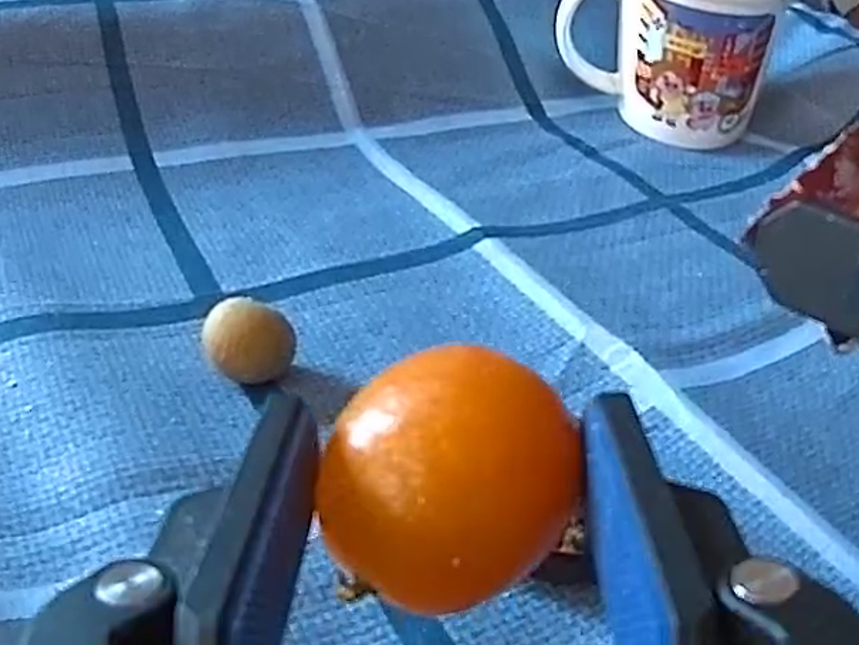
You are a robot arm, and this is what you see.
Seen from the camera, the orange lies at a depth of 10.7cm.
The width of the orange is 3.8cm.
